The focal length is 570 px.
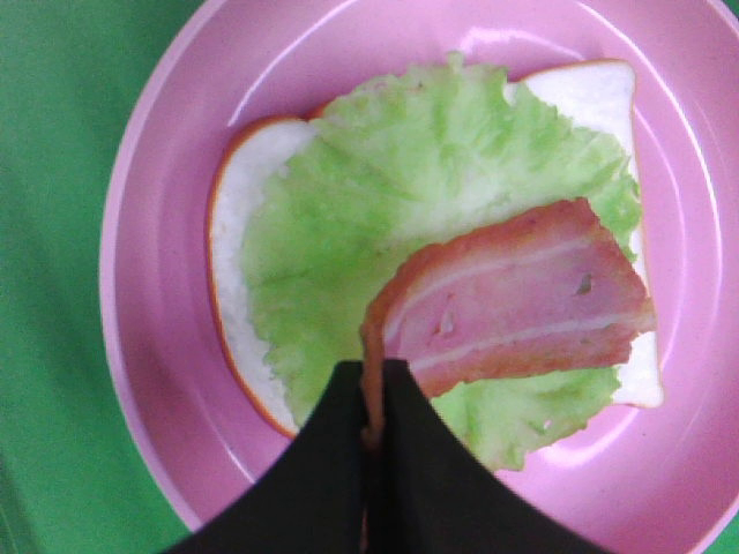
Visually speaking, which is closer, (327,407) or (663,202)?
(327,407)

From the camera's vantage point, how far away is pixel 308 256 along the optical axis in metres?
0.149

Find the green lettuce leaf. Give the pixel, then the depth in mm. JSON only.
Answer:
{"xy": [381, 196], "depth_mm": 154}

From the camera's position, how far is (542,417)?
16.7cm

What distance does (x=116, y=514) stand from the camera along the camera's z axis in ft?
0.553

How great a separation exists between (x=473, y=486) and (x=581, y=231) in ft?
0.340

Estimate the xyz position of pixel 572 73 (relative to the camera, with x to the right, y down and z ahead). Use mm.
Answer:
(60, -53, 170)

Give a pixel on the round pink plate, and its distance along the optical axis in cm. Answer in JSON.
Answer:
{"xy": [151, 230], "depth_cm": 14.7}

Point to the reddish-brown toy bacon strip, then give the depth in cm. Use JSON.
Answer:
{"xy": [520, 299], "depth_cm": 15.3}

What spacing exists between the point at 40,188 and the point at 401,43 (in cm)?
11.1

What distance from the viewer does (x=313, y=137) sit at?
15.0 centimetres

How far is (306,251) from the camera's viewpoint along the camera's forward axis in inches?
5.87

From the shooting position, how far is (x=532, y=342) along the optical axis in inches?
6.05

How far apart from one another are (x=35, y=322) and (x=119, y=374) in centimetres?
4.5

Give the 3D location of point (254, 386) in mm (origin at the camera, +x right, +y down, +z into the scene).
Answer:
(-30, 36, 151)

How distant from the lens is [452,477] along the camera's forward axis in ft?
0.247

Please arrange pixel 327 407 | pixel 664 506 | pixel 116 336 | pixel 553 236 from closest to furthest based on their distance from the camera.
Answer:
pixel 327 407 < pixel 116 336 < pixel 553 236 < pixel 664 506

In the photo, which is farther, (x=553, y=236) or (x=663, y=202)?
(x=663, y=202)

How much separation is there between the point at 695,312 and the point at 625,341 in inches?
1.95

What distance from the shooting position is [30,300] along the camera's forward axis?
16.2 centimetres
